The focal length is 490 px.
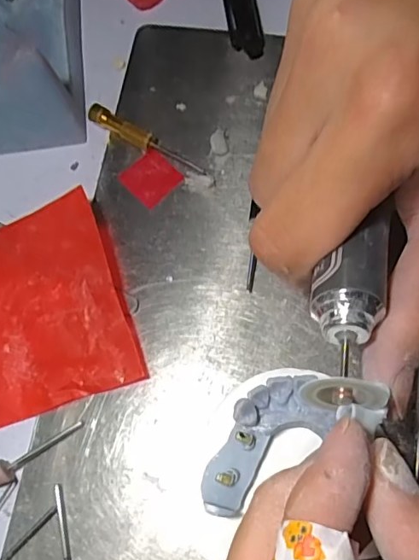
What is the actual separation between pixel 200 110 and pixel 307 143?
118 millimetres

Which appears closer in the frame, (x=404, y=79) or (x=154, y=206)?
(x=404, y=79)

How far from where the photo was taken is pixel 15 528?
0.185 metres

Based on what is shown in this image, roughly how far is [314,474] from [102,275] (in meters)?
0.137

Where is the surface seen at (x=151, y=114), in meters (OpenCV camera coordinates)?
(-0.026, -0.076, 0.252)

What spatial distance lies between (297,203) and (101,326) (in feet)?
0.354

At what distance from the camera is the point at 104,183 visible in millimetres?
242

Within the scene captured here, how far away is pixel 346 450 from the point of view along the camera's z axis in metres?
0.099

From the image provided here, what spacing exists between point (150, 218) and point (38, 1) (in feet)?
0.426

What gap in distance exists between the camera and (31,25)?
0.273m

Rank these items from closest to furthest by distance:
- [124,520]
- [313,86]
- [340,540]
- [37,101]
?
[340,540], [313,86], [124,520], [37,101]

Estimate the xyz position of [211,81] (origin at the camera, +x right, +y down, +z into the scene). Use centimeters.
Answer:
(0.2, -9.4, 25.6)

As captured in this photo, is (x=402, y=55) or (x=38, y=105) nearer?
(x=402, y=55)

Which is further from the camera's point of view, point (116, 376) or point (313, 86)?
point (116, 376)

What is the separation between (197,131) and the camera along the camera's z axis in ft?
0.806

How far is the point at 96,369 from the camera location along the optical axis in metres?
0.202

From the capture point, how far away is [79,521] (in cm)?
18.2

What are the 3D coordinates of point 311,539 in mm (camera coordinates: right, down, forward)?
(20, 50, 87)

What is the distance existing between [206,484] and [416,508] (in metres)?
0.085

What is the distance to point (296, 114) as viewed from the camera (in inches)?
5.59

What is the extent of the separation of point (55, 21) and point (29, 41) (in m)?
0.017

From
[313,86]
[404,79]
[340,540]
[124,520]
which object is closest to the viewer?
[340,540]

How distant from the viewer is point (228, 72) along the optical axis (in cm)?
25.6
